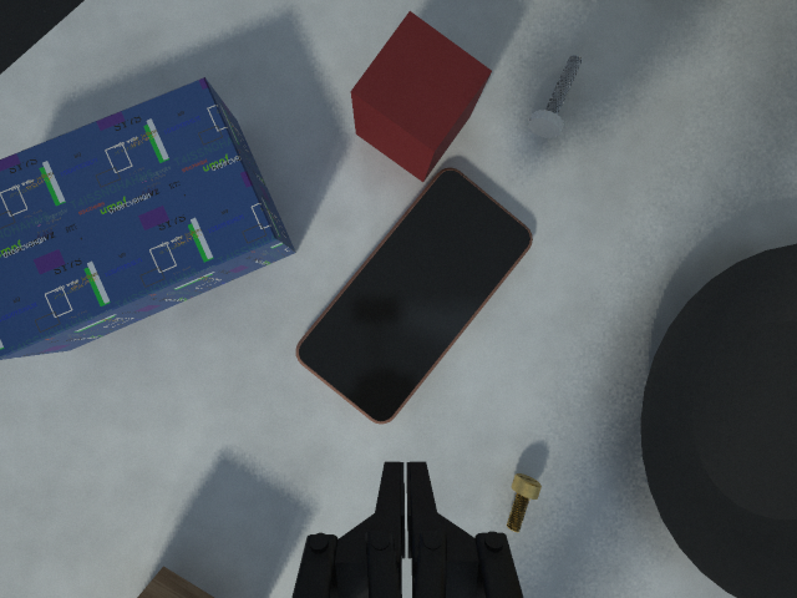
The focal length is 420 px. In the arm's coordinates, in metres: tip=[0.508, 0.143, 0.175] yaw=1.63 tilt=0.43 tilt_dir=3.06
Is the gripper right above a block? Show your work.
Block: at (416, 96)
Spot straight below the gripper: (393, 408)
Error right in the image ≈ 0.012 m
Error up in the image ≈ 0.157 m
Image right, in the arm's axes = (cos(yaw), sin(yaw)) = (cos(1.63), sin(1.63)) = (-0.059, 0.998)
Image up, in the arm's axes = (-sin(yaw), cos(yaw)) = (-0.998, -0.059)
Move = error right · image right + error up · image up = 0.012 · (-0.059, 0.998) + 0.157 · (-0.998, -0.059) = (-0.157, 0.003) m
Target = tip + move = (0.508, 0.143) + (-0.157, 0.003) = (0.351, 0.146) m
Length of the move = √((-0.157)² + 0.003²) = 0.157 m
Lined up (within 0.02 m)? 0.157 ≥ 0.02, so no
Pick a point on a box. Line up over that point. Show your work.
Box: at (128, 221)
Spot straight below the gripper: (393, 408)
Error right in the image ≈ -0.121 m
Error up in the image ≈ 0.098 m
Image right, in the arm's axes = (cos(yaw), sin(yaw)) = (cos(1.63), sin(1.63)) = (-0.059, 0.998)
Image up, in the arm's axes = (-sin(yaw), cos(yaw)) = (-0.998, -0.059)
Move = error right · image right + error up · image up = -0.121 · (-0.059, 0.998) + 0.098 · (-0.998, -0.059) = (-0.091, -0.127) m
Target = tip + move = (0.508, 0.143) + (-0.091, -0.127) = (0.417, 0.016) m
Length of the move = √((-0.091)² + (-0.127)²) = 0.156 m
Lined up before moving (within 0.02 m)? 0.156 ≥ 0.02, so no
